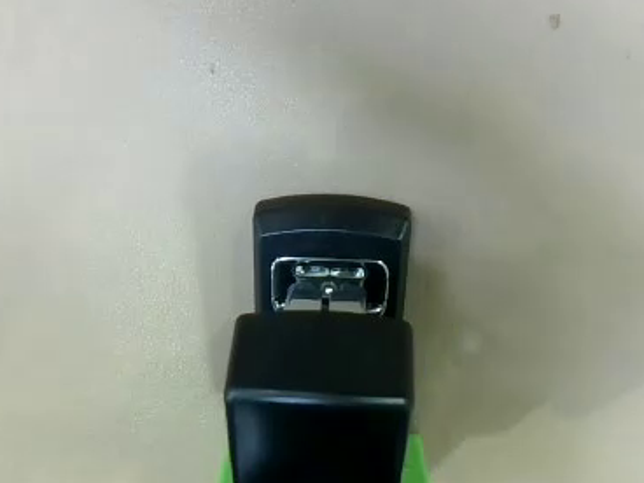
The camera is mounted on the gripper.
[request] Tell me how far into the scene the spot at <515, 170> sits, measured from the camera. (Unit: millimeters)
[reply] 127 millimeters, roughly.
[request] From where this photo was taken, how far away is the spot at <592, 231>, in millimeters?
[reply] Around 131 millimeters.
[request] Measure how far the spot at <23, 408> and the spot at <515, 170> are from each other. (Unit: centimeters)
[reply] Close to 14 centimeters.
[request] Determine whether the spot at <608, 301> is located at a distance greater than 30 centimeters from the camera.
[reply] No.
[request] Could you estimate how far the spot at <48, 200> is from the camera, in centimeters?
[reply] 14 centimeters from the camera.
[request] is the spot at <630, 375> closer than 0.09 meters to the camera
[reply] No.
